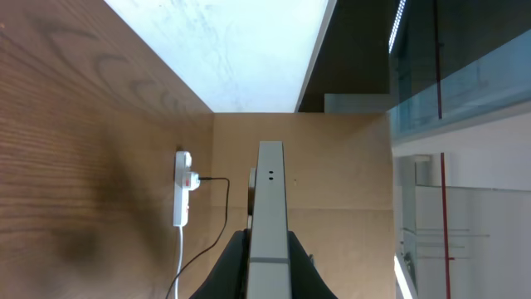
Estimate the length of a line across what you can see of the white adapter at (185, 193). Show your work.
Real size ≈ 20.6 cm
Endpoints: (185, 224), (187, 152)
Apparent size = √((187 − 185)² + (224 − 152)²) = 72 px
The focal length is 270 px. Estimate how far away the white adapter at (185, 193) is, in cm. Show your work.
Depth = focal length × real size / apparent size = 270 × 20.6 / 72 = 77.2 cm
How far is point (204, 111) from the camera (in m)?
1.055
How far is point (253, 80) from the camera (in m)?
0.769
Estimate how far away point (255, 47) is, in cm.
56.3
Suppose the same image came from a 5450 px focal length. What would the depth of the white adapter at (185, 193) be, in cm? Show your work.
Depth = focal length × real size / apparent size = 5450 × 20.6 / 72 = 1559.3 cm
